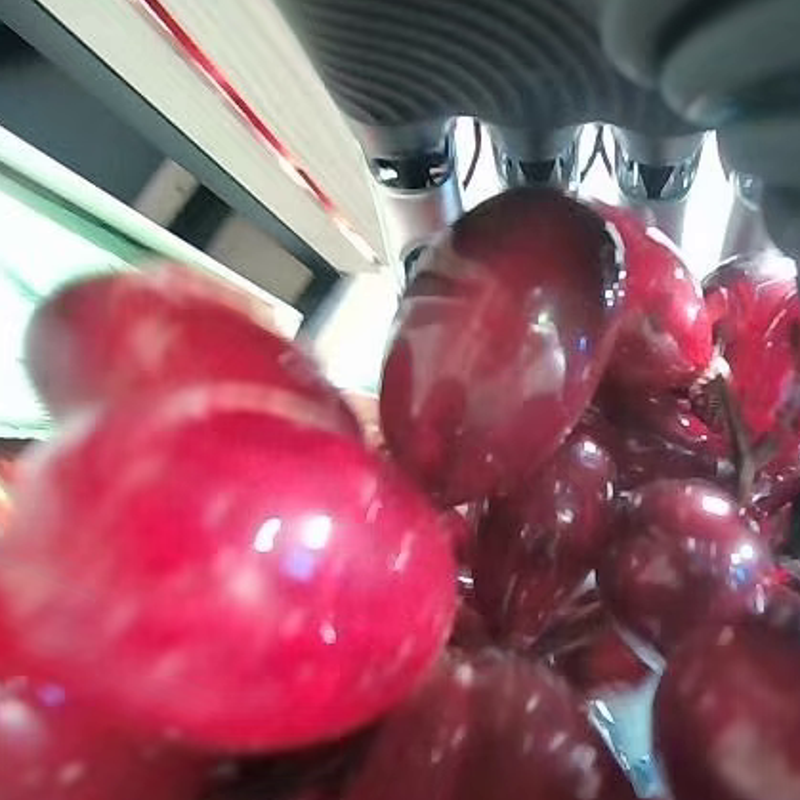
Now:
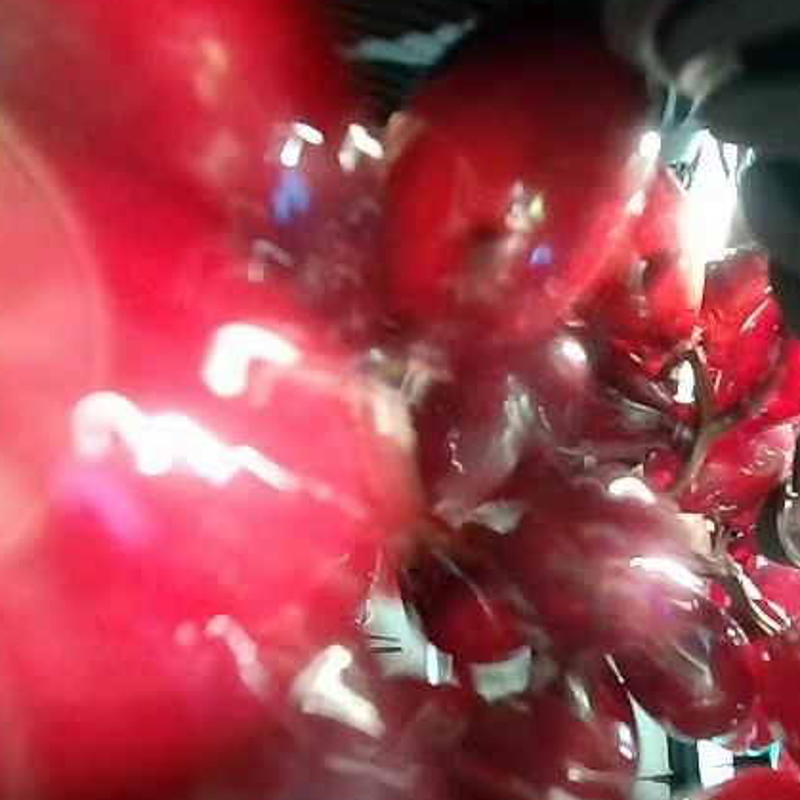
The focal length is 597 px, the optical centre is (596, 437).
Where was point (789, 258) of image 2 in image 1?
on the gripper
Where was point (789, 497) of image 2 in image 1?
on the gripper
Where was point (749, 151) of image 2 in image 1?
on the gripper
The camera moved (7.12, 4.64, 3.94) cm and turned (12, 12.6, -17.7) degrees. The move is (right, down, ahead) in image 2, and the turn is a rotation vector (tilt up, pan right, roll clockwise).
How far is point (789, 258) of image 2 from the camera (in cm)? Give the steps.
In image 1: it moves with the camera, so can't triangulate
Depth: about 6.5 cm
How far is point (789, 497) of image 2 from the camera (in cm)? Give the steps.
In image 1: it moves with the camera, so can't triangulate
Depth: about 9.8 cm
